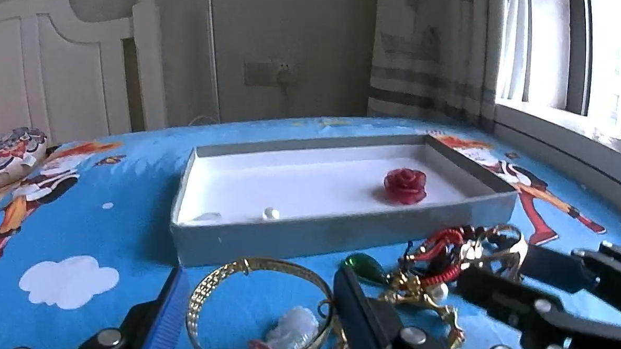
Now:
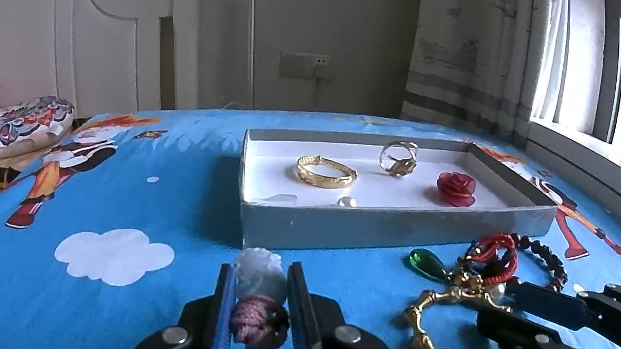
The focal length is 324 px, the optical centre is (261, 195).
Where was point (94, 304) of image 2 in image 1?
[52, 327]
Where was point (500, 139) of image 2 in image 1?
[468, 125]
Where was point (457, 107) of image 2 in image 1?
[423, 97]
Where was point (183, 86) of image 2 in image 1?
[150, 104]
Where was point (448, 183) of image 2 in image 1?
[395, 181]
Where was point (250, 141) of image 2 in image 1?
[198, 159]
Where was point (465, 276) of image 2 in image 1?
[403, 278]
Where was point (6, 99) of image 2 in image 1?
out of view
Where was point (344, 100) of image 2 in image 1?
[311, 103]
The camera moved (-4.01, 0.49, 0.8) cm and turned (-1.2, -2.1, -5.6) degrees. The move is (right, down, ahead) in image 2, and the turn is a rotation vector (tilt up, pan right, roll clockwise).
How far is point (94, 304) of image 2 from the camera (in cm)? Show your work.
Same point in image 1: (52, 327)
Lens distortion: too large to triangulate
Depth by eye ~ 15.7 cm
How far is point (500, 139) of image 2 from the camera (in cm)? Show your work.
Same point in image 1: (468, 125)
Lens distortion: too large to triangulate
Depth by eye ~ 55.6 cm
